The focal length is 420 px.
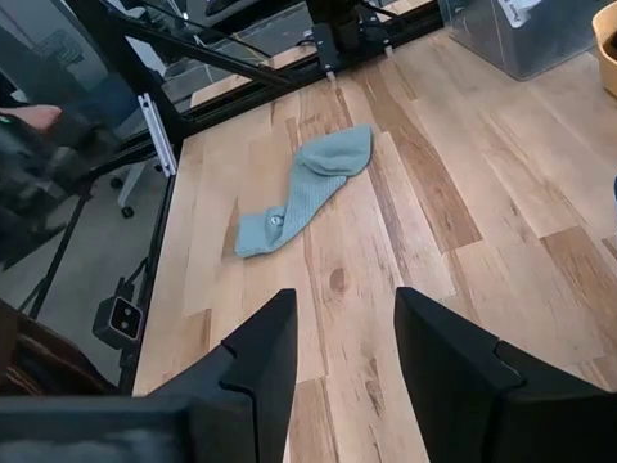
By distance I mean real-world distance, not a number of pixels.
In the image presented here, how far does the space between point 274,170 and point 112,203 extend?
2.264 metres

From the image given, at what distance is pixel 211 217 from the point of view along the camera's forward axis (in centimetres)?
61.1

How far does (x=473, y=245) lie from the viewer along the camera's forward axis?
1.349 feet

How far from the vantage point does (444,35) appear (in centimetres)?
69.0

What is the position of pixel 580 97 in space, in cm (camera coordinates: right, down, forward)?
(32.0, -15.8, 48.2)

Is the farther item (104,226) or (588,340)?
(104,226)

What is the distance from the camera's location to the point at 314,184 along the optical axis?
550 millimetres

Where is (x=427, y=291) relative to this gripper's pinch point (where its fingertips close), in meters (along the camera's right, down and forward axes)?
(0.103, 0.039, 0.289)

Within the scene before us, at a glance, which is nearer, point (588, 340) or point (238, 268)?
point (588, 340)

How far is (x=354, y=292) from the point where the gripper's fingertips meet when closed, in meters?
0.326

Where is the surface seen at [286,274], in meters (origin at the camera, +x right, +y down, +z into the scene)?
(-0.026, 0.050, 0.483)

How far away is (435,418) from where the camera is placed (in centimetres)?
8.0

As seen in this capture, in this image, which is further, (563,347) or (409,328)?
(563,347)

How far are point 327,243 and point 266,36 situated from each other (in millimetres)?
719

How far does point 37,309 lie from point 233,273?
210.1cm

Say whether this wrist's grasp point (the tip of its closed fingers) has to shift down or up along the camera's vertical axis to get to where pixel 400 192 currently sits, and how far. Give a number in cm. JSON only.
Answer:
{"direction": "up", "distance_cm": 6.5}

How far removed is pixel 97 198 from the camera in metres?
2.699

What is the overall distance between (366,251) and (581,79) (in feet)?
1.125

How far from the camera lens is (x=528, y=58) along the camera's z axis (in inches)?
20.50

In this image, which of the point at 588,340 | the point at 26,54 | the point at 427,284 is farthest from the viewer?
the point at 26,54

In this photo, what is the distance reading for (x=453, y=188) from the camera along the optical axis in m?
0.469

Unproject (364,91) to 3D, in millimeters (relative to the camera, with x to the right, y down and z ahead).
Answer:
(91, -225, 670)

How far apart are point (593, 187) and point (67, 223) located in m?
2.857

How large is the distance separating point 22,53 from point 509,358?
2.734m

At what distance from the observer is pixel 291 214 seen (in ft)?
1.740

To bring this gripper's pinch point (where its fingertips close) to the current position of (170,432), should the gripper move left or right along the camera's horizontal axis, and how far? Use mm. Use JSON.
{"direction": "left", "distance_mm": 23}

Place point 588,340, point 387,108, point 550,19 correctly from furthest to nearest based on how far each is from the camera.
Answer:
point 387,108
point 550,19
point 588,340
